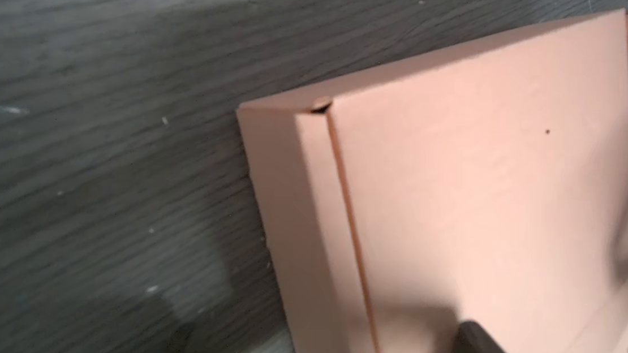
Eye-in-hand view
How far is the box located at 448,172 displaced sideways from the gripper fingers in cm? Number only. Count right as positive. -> +3.1
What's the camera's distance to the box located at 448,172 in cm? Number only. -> 9.1
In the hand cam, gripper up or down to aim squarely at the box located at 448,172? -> up
